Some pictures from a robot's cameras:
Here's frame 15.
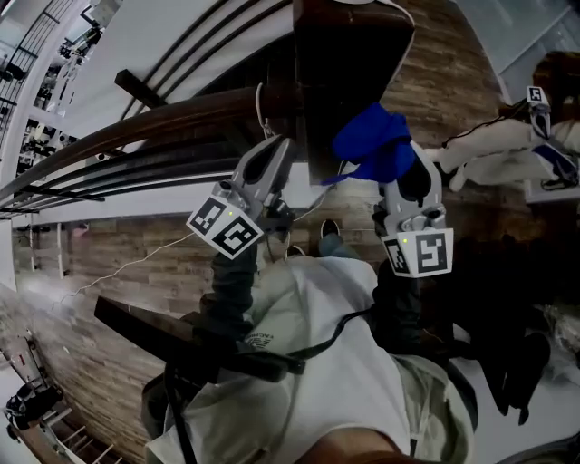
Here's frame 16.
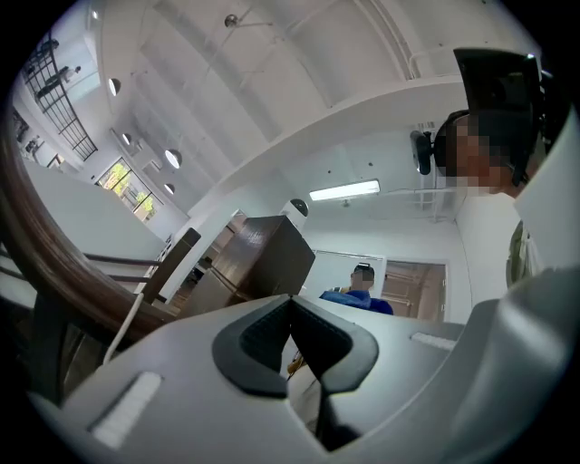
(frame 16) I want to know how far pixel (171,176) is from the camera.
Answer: ~425cm
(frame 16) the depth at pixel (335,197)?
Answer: ~222cm
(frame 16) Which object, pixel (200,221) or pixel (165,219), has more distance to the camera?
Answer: pixel (165,219)
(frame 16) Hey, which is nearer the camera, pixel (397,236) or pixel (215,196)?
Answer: pixel (397,236)
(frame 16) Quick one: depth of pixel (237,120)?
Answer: ~245cm
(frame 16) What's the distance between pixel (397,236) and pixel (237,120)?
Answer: ~398cm
